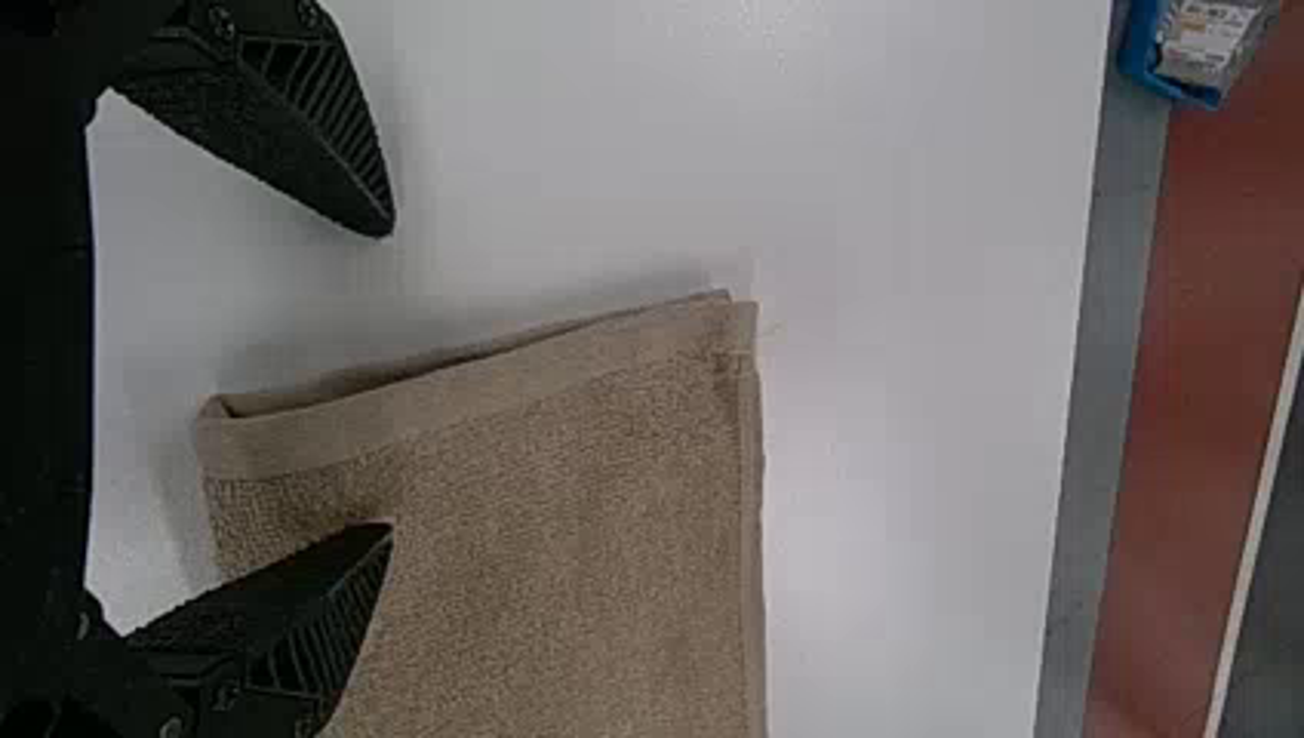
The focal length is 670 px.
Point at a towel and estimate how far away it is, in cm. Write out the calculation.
Position in the image: (548, 450)
Endpoints: (214, 522), (759, 514)
Span in pixels = sqrt((759 - 214)^2 + (522 - 514)^2) = 545 px
Real span ≈ 17.3 cm
Depth = focal length * real span / span in pixels = 670 * 17.3 / 545 = 21.3 cm
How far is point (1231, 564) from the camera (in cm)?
240.7
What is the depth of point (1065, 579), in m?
1.926
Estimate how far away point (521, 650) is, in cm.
21.9
